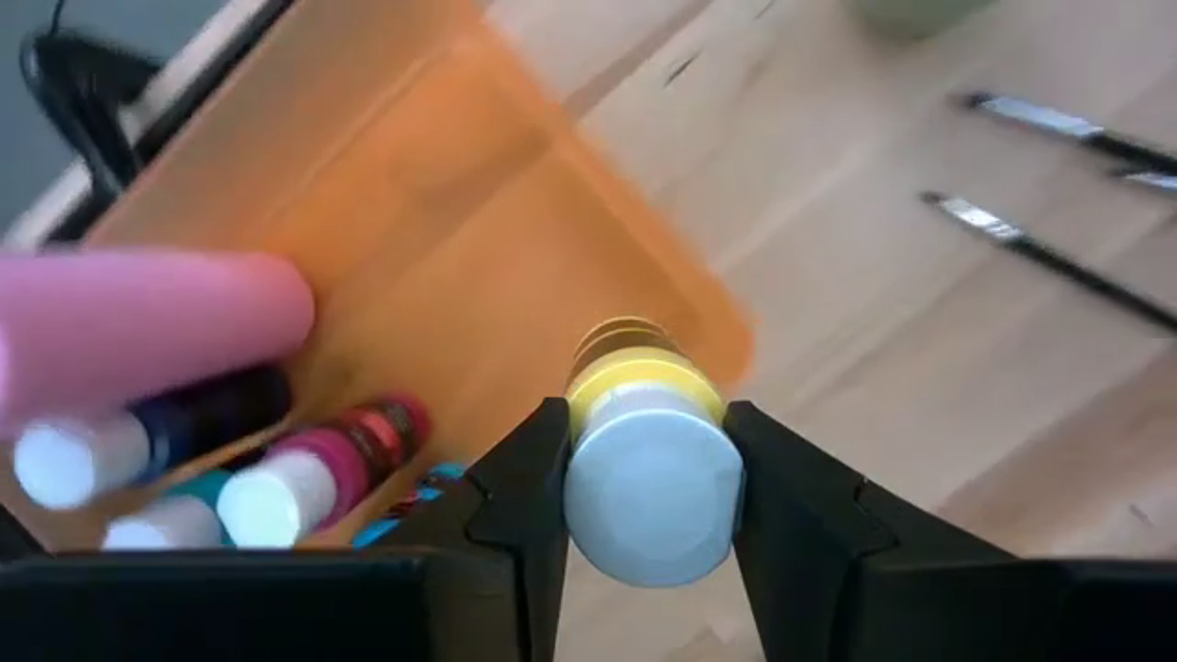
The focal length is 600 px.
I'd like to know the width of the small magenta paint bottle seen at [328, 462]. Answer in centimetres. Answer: Roughly 3.1 cm.
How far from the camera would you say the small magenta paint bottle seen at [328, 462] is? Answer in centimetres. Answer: Somewhere near 19.6 cm.
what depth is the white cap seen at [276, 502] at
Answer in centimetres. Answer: That's 17.5 cm.
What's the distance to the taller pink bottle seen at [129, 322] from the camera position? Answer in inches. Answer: 6.8 in, roughly.
